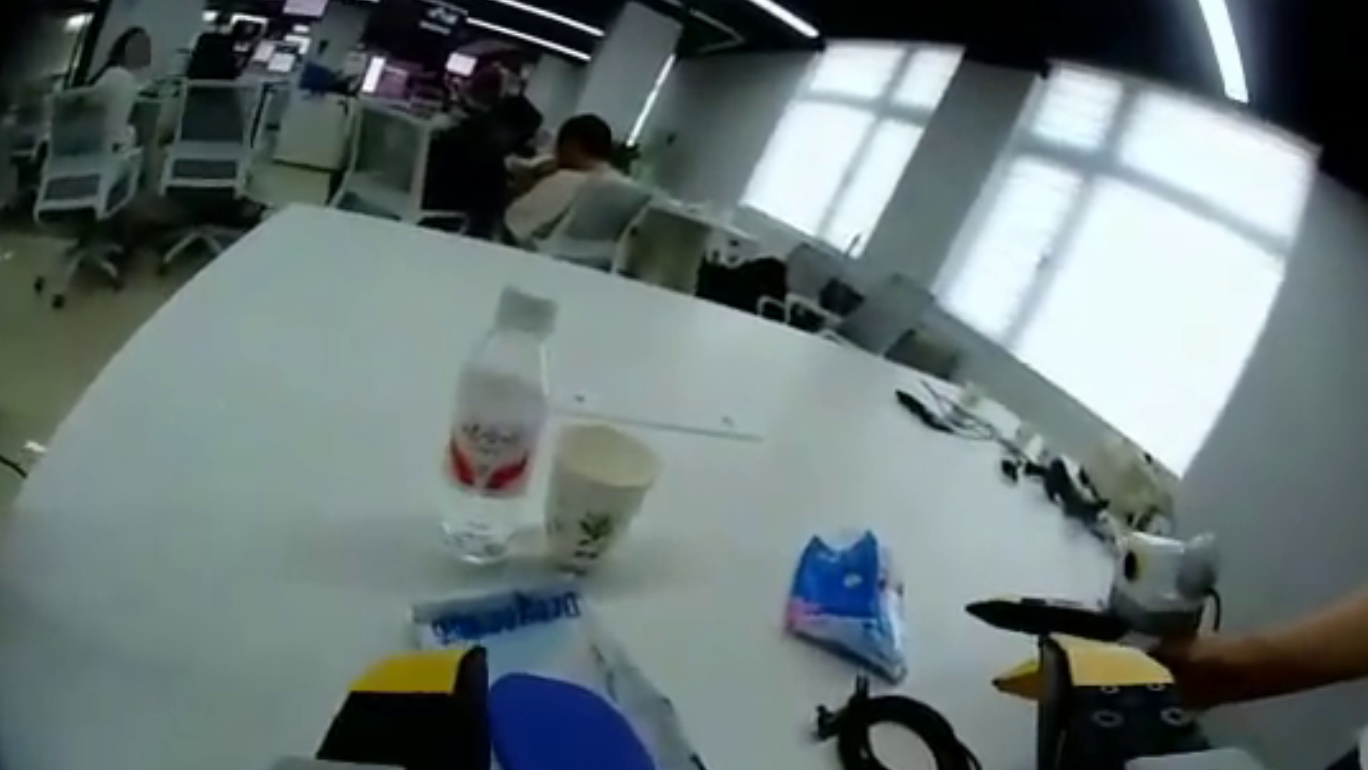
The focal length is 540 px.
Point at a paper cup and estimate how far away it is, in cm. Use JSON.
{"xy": [597, 495], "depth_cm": 31.4}
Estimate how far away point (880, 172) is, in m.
3.362
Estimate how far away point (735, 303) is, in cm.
273.8
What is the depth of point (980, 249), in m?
2.684
